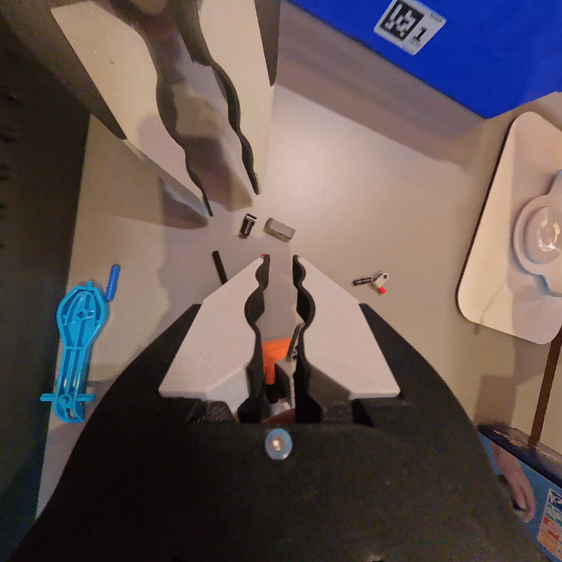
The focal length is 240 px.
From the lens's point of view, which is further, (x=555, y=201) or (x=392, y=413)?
(x=555, y=201)

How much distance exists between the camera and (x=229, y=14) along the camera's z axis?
95mm

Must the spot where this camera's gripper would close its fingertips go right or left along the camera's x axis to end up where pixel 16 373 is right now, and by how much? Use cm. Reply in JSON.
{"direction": "left", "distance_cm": 16.0}

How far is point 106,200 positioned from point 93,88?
8.4 cm

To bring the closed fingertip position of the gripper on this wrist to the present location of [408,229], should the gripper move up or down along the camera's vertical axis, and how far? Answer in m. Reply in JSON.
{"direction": "up", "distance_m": 0.034}

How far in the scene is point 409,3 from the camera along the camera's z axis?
0.16 metres

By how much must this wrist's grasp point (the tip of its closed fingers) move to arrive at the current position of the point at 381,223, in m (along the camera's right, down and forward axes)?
(0.092, -0.038, 0.065)

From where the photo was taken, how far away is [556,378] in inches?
11.75

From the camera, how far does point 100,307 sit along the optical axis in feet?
0.53

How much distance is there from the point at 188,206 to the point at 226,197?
29 mm

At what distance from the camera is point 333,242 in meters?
0.21

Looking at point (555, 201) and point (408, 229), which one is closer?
point (408, 229)

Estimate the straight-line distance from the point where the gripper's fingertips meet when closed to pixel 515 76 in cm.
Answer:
23.6

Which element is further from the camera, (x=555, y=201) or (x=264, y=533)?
(x=555, y=201)

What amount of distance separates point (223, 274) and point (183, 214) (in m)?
0.05

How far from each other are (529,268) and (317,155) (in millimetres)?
264

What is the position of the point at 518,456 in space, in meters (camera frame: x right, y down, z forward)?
(0.231, 0.171, 0.229)

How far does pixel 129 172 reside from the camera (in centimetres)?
16.4

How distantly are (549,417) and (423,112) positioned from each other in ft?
1.32

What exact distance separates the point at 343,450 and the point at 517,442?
329 mm

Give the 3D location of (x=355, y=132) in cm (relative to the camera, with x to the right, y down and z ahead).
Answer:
(6.4, -12.8, 20.3)

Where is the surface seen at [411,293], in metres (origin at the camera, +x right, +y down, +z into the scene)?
(0.129, 0.013, 0.232)

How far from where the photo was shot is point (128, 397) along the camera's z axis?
2.43 inches

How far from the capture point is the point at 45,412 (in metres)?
0.16

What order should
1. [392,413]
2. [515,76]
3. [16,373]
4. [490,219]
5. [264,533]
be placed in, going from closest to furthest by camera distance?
[264,533], [392,413], [16,373], [515,76], [490,219]

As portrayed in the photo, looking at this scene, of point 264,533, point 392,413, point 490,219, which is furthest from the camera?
point 490,219

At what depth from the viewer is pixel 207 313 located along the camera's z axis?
0.09 m
